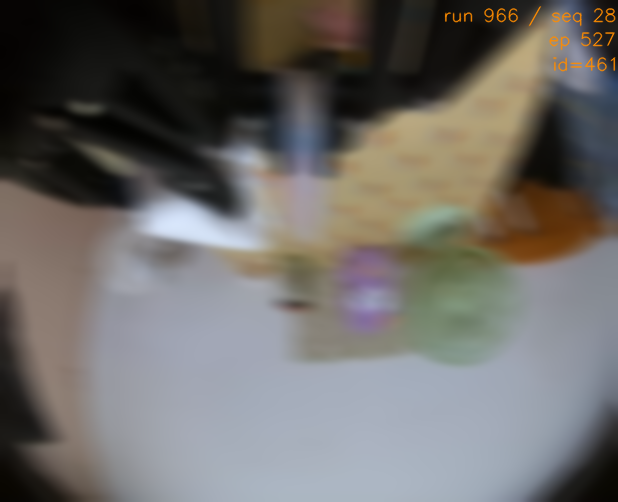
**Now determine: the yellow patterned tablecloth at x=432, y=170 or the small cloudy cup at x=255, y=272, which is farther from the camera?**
the small cloudy cup

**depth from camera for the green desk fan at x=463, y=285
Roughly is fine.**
~33 centimeters

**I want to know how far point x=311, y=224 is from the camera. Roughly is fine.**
~15 centimeters

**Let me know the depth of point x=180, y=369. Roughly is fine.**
~63 centimeters

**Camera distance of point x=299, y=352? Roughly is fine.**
~60 centimeters

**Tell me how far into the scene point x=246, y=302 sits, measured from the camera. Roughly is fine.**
~71 centimeters

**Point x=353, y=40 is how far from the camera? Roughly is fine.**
~18 centimeters

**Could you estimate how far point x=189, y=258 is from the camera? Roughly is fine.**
~84 centimeters

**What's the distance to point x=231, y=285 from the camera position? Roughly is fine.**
~75 centimeters

